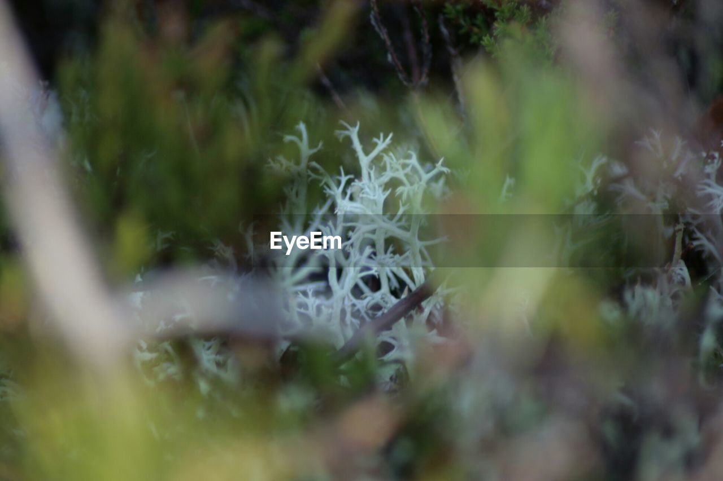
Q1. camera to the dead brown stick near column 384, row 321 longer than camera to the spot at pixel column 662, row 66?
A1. no

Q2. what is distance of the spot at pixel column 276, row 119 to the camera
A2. 29.9 cm

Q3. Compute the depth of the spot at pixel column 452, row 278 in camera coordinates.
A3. 23.5 cm

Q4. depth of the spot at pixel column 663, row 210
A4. 24.6 cm

